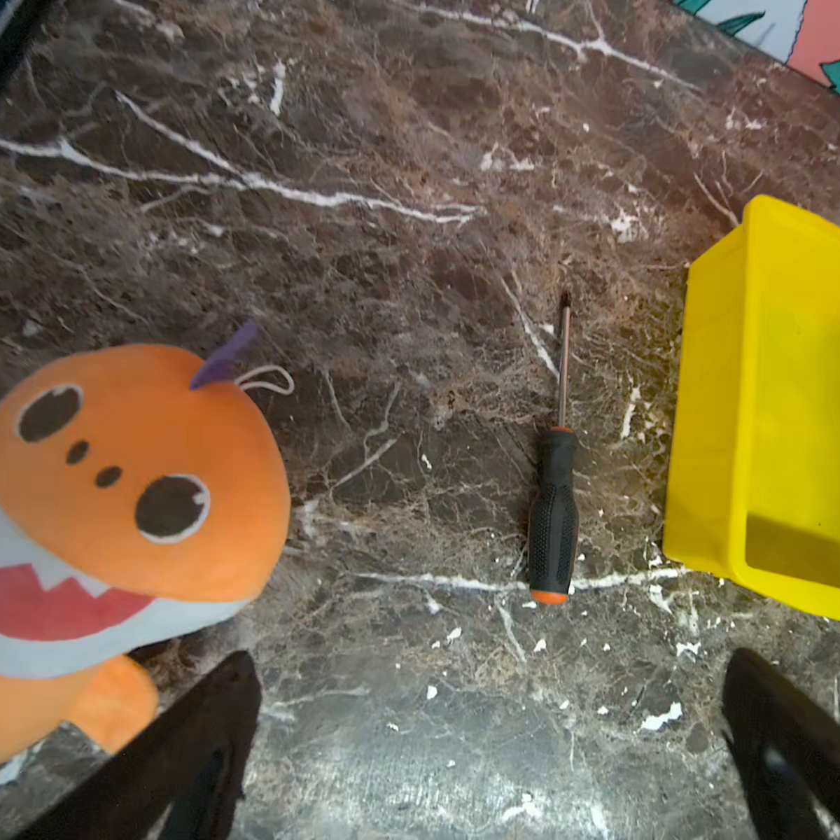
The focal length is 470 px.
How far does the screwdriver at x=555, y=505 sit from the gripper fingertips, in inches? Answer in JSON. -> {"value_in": 7.6}
